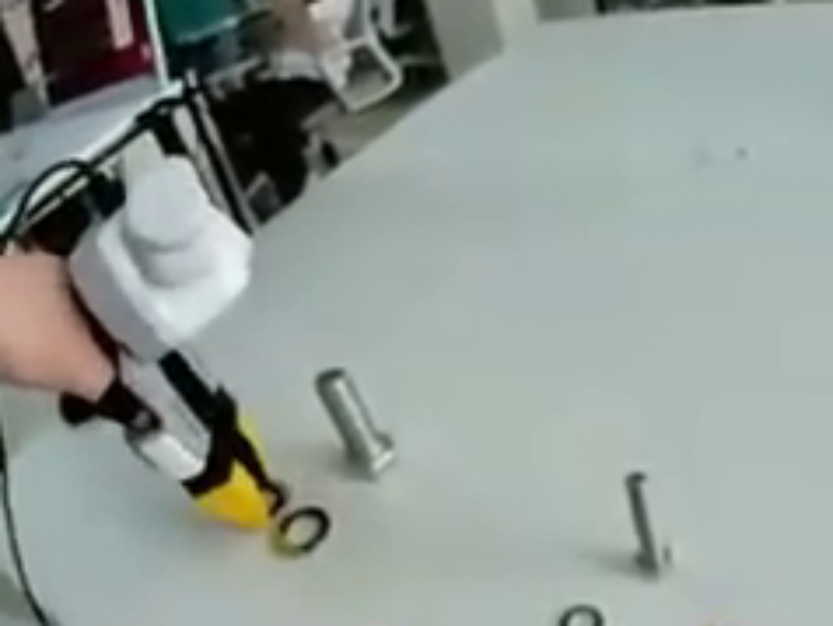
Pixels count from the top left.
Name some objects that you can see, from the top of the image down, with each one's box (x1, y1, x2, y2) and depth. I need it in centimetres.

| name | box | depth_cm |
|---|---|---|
| metal bolt | [315, 367, 396, 479] | 40.4 |
| metal ring | [273, 504, 332, 556] | 39.0 |

